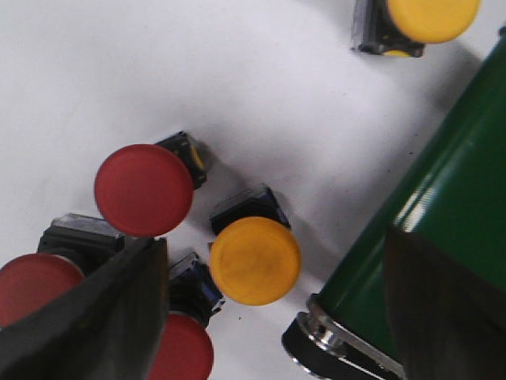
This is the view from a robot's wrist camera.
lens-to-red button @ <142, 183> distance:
17.8 centimeters
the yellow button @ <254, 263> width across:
3.7 centimeters
